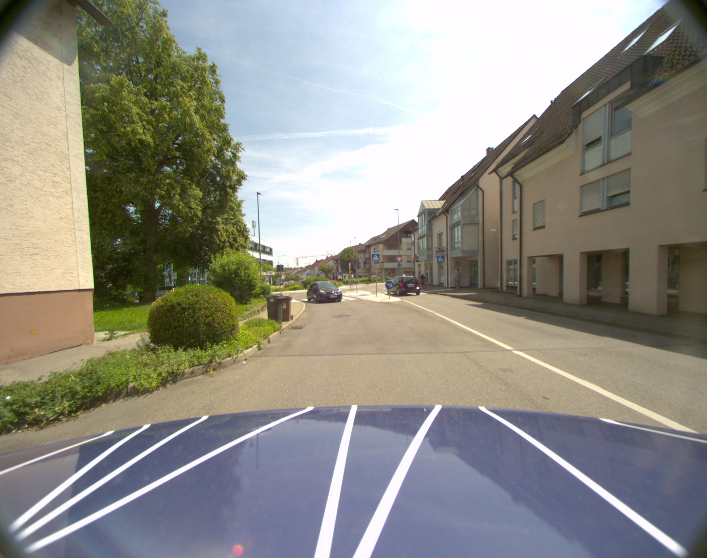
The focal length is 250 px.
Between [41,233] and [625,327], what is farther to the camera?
[625,327]

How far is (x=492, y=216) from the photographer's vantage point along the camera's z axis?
851 inches

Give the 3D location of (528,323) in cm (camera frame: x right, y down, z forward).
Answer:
(524, 125, 751)

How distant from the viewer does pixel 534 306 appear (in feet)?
32.4

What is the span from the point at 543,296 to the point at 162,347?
52.8ft

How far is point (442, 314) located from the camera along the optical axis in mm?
9833

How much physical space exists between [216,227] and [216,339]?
39.7ft

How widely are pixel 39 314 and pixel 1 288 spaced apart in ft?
2.20

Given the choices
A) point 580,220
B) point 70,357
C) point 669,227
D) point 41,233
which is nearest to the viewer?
point 41,233

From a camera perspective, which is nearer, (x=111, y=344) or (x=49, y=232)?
(x=49, y=232)

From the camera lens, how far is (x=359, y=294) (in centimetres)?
2247

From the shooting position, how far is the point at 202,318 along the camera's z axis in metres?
4.46

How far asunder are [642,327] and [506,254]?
1304 centimetres

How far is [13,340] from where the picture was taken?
425 centimetres

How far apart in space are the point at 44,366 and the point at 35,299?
4.02ft

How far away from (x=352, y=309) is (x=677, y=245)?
1218cm

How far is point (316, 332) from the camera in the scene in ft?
25.5

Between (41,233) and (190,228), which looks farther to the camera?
(190,228)

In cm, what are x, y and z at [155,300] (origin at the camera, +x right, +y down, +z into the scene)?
(-1168, 108, 1455)

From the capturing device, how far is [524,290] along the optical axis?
13.8m

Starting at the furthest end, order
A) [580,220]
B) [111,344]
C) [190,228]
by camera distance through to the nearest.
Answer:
[190,228] → [580,220] → [111,344]

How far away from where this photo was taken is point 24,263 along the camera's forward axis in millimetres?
4414

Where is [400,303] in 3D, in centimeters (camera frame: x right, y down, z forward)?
(255, 122, 1391)
